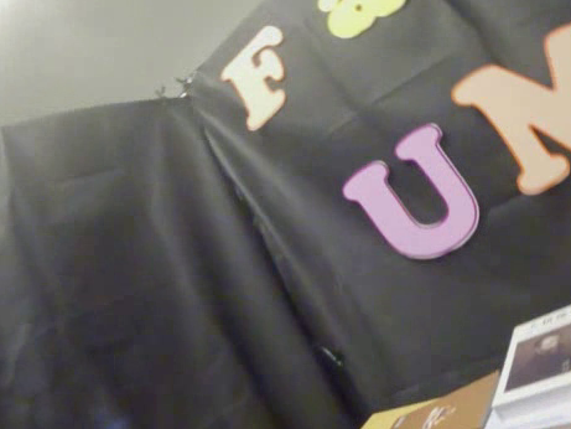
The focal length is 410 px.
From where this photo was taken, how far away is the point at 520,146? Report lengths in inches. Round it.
I'd say 29 inches.
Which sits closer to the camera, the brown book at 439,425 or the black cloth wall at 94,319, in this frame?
The closer one is the brown book.
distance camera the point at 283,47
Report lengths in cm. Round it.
It's roughly 117 centimeters from the lens.
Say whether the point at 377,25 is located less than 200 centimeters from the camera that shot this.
Yep.
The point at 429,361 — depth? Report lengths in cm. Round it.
Its depth is about 95 centimeters.
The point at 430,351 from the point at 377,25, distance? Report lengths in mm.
Close to 996 millimeters.
